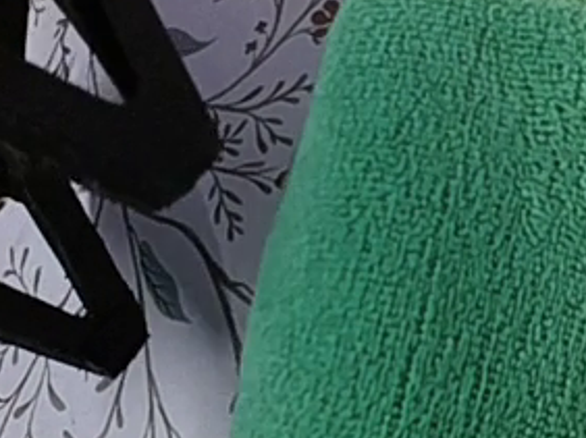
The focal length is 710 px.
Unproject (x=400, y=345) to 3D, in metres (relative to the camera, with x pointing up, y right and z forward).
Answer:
(-0.015, 0.013, 0.081)

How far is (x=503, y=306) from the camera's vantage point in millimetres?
83

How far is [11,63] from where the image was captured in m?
0.092

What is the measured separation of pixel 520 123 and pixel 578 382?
0.112 ft

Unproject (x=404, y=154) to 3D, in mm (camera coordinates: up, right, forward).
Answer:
(8, 14, 87)

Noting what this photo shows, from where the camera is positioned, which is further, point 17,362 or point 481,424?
point 17,362

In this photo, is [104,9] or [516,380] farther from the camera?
[104,9]

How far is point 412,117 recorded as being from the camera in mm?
88

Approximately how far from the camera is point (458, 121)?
3.46 inches

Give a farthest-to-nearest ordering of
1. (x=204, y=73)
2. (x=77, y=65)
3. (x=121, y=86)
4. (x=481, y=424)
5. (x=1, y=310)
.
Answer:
(x=77, y=65)
(x=204, y=73)
(x=1, y=310)
(x=121, y=86)
(x=481, y=424)

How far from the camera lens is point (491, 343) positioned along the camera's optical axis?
0.082 metres

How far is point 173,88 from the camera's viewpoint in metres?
0.104

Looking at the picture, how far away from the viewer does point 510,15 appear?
0.091m

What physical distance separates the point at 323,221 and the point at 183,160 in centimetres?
2.4

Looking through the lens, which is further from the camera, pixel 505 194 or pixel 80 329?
pixel 80 329

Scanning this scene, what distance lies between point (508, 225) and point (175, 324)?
0.368 ft

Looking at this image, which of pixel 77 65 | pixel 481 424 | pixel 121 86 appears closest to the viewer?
pixel 481 424

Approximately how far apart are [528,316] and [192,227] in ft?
0.383

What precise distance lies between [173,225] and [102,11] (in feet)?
0.298

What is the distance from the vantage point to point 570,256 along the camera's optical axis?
0.085 meters

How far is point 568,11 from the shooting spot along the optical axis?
9.1 cm

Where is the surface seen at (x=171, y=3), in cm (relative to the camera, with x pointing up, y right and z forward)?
(7.0, -3.9, 21.9)
